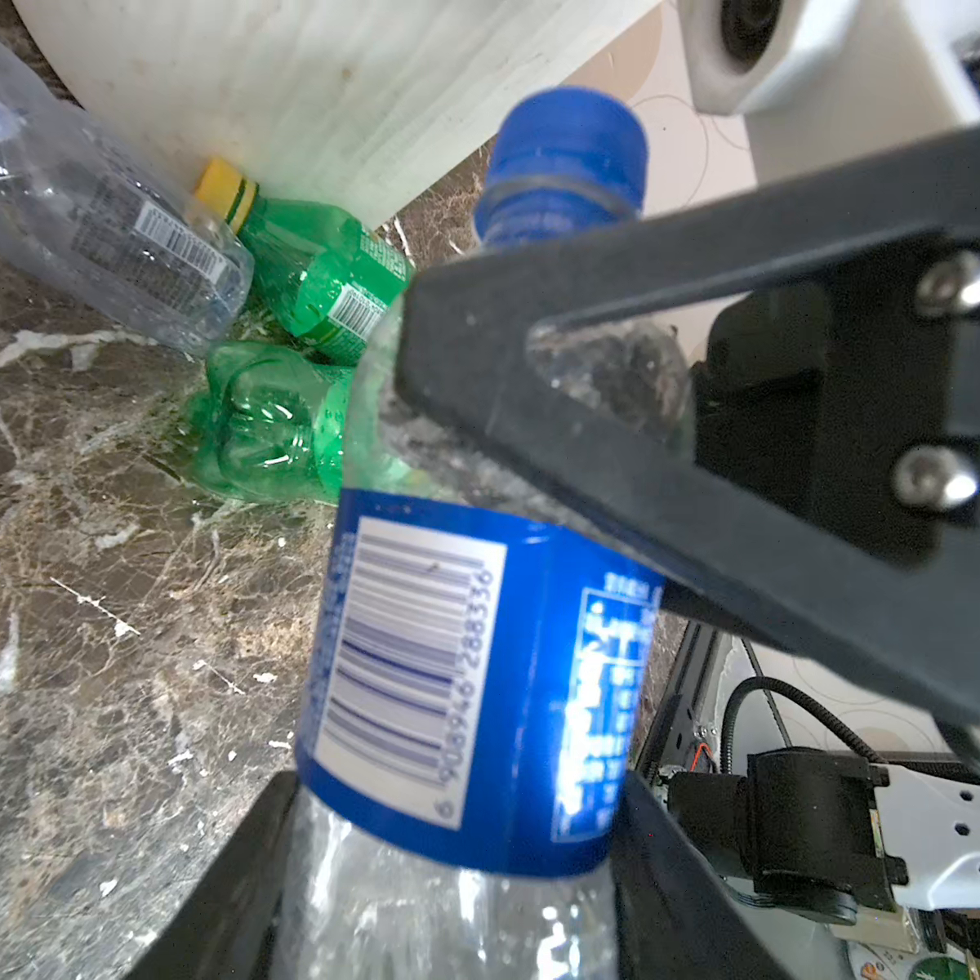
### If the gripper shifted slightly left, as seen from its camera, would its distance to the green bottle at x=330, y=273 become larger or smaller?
smaller

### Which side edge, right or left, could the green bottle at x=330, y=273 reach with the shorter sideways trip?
left

